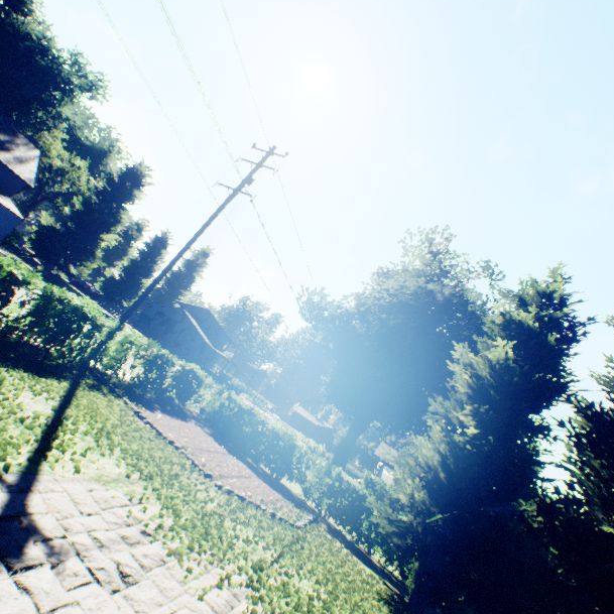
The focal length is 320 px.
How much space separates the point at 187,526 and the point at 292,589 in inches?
91.7

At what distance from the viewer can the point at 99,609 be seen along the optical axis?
122 inches

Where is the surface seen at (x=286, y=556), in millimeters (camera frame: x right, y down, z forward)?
(-428, 5328, 6877)

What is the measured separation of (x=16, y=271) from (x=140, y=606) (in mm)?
7329

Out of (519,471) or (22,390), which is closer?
(22,390)

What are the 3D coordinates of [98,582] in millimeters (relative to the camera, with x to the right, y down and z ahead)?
(-2189, 2889, 3371)

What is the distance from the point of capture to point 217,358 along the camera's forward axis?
69.5 metres

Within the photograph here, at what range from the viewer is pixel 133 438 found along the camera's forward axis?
24.7 ft

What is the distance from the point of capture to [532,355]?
1090 cm

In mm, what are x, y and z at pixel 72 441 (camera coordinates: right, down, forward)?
(-4070, 2325, 5578)

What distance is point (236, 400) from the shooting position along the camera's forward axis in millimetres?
15031

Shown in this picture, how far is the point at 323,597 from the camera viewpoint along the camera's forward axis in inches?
249

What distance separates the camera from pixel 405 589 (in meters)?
10.7

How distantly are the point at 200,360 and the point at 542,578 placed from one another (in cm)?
5610

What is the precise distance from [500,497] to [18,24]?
64.5m

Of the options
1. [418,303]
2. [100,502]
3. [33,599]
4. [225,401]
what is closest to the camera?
[33,599]

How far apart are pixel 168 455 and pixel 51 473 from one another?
3624mm

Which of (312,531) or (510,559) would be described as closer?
(510,559)

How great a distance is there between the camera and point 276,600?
203 inches

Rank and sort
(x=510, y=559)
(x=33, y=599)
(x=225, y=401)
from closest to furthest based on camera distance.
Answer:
(x=33, y=599), (x=510, y=559), (x=225, y=401)

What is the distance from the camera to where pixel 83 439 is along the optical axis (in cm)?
602

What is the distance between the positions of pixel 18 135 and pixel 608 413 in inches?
2163

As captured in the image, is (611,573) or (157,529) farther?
(611,573)
